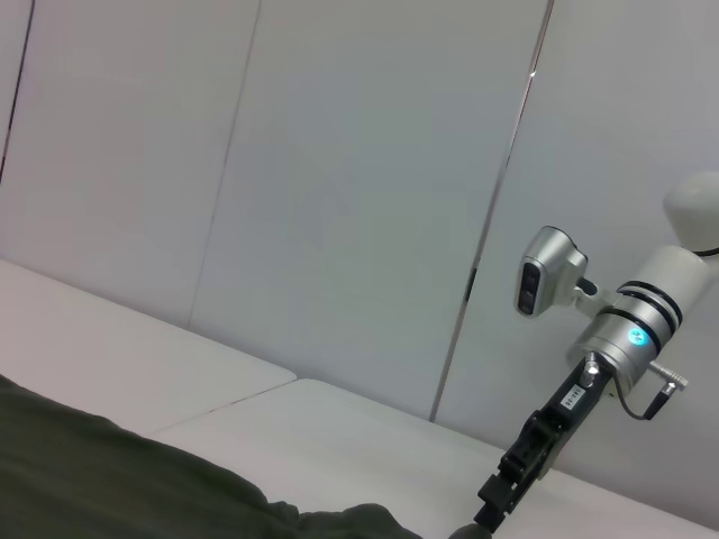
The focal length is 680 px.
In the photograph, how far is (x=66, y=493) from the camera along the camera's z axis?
461 mm

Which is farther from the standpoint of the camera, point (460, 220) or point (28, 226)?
point (28, 226)

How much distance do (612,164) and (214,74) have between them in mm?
528

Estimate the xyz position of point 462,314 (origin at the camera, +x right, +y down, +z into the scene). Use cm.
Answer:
(13.3, 5.1, 82.5)

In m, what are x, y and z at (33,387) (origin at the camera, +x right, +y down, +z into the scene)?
(-0.290, 0.105, 0.629)

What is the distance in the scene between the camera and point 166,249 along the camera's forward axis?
0.974 meters

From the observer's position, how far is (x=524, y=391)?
0.802 m

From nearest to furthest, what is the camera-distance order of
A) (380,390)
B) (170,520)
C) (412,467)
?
(170,520)
(412,467)
(380,390)

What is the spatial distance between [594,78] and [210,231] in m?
0.523

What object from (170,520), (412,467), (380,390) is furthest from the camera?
(380,390)

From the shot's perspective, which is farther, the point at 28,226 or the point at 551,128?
the point at 28,226

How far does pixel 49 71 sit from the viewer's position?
3.387 ft

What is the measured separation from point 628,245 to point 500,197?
15.0cm

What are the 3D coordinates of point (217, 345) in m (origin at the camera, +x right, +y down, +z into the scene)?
(-0.181, 0.097, 0.922)

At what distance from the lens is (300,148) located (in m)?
0.893

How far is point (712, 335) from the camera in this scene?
2.396 feet

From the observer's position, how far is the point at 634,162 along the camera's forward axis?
2.462ft

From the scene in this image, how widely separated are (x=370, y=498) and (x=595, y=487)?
0.995ft

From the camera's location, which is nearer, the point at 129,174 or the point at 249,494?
the point at 249,494

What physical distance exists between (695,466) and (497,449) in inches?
8.18

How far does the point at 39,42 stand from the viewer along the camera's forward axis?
3.402 ft

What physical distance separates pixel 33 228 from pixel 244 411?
0.555m

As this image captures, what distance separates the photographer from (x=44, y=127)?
1040 mm
